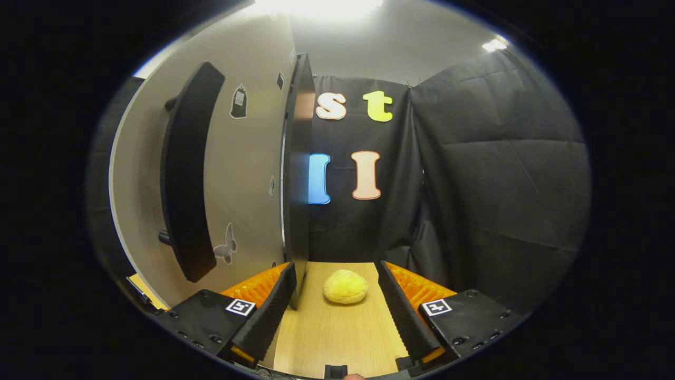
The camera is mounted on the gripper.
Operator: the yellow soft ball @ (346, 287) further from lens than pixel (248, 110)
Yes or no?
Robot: yes
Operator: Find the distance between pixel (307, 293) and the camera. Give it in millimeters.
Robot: 488 millimeters
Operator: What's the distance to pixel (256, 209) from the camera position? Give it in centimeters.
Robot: 22.7 centimeters
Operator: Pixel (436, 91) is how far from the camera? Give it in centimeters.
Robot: 60.2 centimeters
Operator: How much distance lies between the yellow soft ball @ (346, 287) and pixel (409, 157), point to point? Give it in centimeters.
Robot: 79.6 centimeters
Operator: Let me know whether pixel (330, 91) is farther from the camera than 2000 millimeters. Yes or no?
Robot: no
